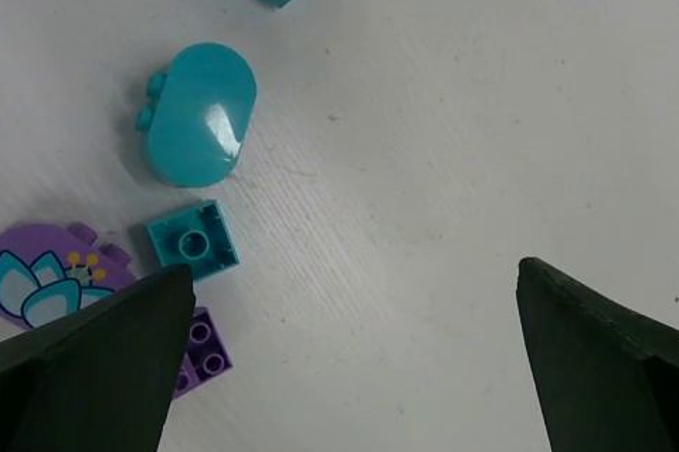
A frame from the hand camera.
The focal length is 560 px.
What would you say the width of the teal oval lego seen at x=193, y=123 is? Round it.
roughly 4 cm

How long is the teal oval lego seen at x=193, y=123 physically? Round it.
roughly 6 cm

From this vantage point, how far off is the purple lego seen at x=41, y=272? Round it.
roughly 21 cm

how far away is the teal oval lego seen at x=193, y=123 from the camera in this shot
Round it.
roughly 23 cm

